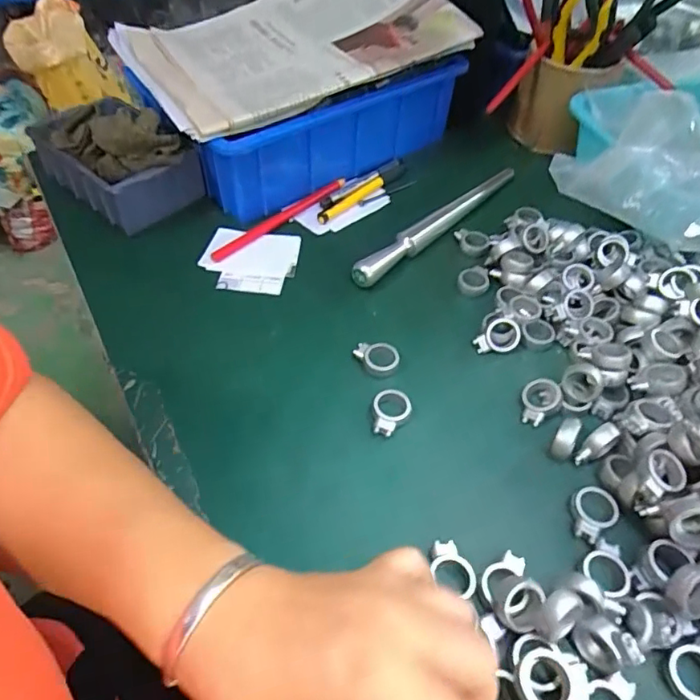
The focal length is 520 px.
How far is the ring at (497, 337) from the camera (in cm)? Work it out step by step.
Opposite edges: (473, 340), (520, 340)
True size across the view ≈ 3.6 cm
Size in pixels = 520 - 473 = 47 px
Distance from the camera = focal length × true size / size in pixels = 520 × 3.6 / 47 = 39.8 cm
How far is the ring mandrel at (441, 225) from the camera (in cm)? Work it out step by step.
Opposite edges: (353, 281), (514, 173)
True size across the view ≈ 17.6 cm
Size in pixels = √((514 - 353)² + (281 - 173)²) = 194 px
Distance from the camera = focal length × true size / size in pixels = 520 × 17.6 / 194 = 47.2 cm
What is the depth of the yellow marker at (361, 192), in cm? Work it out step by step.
Opposite edges: (318, 217), (402, 164)
True size across the view ≈ 9.8 cm
Size in pixels = √((402 - 318)² + (217 - 164)²) = 99 px
Distance from the camera = focal length × true size / size in pixels = 520 × 9.8 / 99 = 51.5 cm
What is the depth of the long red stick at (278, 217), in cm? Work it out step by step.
Opposite edges: (211, 260), (344, 180)
True size across the view ≈ 14.3 cm
Size in pixels = √((344 - 211)² + (260 - 180)²) = 155 px
Distance from the camera = focal length × true size / size in pixels = 520 × 14.3 / 155 = 48.0 cm
